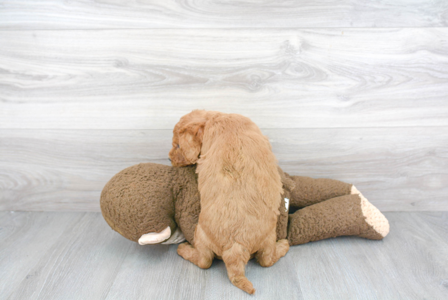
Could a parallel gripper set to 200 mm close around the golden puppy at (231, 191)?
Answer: Yes
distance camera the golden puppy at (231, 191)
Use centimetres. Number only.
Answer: 63.7
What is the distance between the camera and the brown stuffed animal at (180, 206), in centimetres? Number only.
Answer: 71.7
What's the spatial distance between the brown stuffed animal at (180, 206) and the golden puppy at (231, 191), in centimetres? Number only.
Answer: 12.5
